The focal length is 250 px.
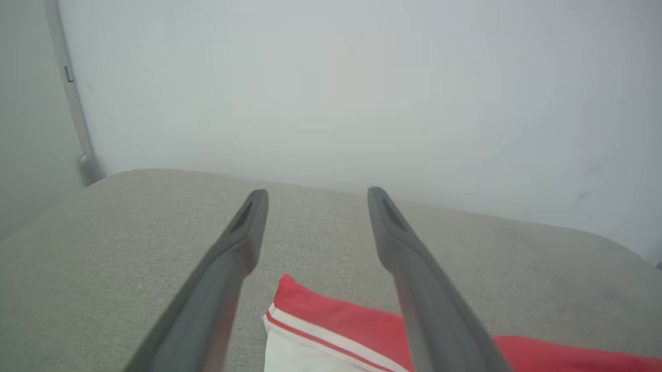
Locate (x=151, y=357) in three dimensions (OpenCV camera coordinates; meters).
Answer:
(-0.035, 0.035, 0.047)

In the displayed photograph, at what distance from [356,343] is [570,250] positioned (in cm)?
46.0

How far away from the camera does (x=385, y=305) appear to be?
279 millimetres

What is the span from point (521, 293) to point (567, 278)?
4.53 inches

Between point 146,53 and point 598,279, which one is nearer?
point 598,279

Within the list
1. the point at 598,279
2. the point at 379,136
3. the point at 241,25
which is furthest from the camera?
the point at 379,136

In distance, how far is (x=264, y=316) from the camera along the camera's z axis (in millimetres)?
244

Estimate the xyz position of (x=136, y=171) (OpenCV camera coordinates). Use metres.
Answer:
(-0.356, -0.007, 0.462)

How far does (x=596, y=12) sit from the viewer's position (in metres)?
0.514

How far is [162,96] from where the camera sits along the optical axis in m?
0.621

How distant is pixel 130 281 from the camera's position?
253 millimetres

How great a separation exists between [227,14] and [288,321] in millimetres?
593

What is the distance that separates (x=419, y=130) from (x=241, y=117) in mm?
447

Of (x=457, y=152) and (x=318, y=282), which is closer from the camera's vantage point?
(x=318, y=282)

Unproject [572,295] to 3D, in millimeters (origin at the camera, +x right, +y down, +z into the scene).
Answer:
(336, 167, 337)

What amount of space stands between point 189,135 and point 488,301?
71.9cm

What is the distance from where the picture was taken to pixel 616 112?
603 mm

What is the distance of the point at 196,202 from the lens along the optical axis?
1.288 ft

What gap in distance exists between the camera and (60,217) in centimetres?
32.2

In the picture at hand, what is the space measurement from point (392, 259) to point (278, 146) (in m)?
0.622

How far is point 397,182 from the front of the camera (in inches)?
27.83

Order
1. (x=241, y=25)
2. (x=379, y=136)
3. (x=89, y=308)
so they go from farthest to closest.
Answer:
(x=379, y=136) → (x=241, y=25) → (x=89, y=308)

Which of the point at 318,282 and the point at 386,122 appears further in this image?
the point at 386,122
